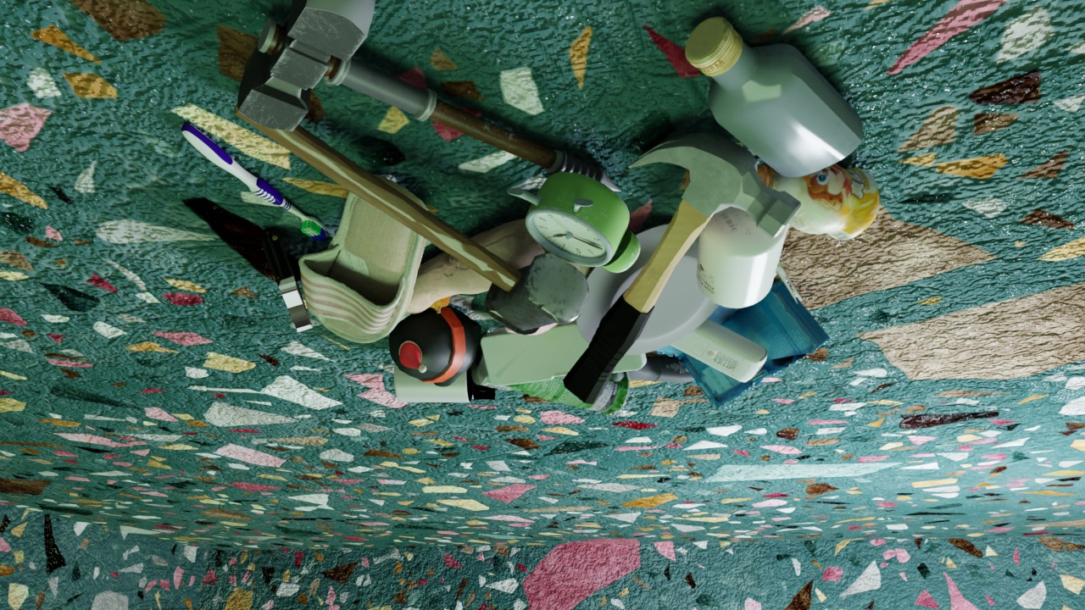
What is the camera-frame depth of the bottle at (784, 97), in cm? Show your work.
Opposite edges: (697, 25), (835, 163)
Actual span across the line of sight: about 14.2 cm
Apparent span = sqrt((835 - 697)^2 + (163 - 25)^2) = 195 px
Focal length: about 780 px
Distance = focal length * actual span / apparent span = 780 * 14.2 / 195 = 56.8 cm
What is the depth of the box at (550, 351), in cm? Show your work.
Opposite edges: (474, 377), (645, 356)
Actual span across the line of sight: about 21.0 cm
Apparent span = sqrt((645 - 474)^2 + (377 - 356)^2) = 172 px
Distance = focal length * actual span / apparent span = 780 * 21.0 / 172 = 95.2 cm
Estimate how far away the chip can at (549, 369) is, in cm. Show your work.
Opposite edges: (481, 345), (628, 380)
Actual span across the line of sight: about 20.9 cm
Apparent span = sqrt((628 - 481)^2 + (380 - 345)^2) = 151 px
Distance = focal length * actual span / apparent span = 780 * 20.9 / 151 = 108.0 cm
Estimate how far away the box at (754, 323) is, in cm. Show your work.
Opposite edges: (690, 374), (805, 308)
Actual span across the line of sight: about 16.3 cm
Apparent span = sqrt((805 - 690)^2 + (374 - 308)^2) = 133 px
Distance = focal length * actual span / apparent span = 780 * 16.3 / 133 = 95.6 cm
